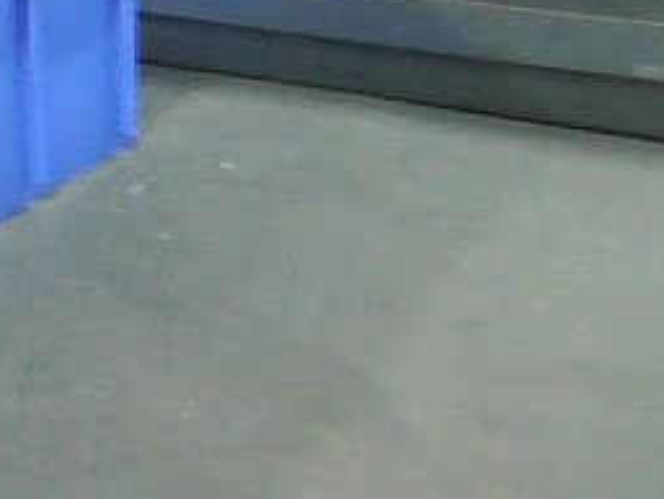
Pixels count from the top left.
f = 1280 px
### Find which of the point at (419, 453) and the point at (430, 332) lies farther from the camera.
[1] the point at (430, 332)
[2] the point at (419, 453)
[1]

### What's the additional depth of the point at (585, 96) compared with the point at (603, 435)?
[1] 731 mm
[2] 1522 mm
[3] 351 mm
[3]

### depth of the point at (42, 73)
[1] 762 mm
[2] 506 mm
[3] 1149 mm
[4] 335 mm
[1]

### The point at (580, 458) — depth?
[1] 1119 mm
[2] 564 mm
[2]

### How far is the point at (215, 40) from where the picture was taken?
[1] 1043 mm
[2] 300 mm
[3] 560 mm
[1]

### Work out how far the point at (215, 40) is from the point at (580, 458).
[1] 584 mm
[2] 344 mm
[1]

